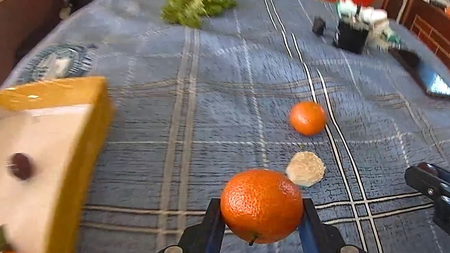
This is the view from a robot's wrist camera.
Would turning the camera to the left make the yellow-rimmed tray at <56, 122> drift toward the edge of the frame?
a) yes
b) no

b) no

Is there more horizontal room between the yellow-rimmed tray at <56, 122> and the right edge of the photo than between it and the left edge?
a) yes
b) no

a) yes

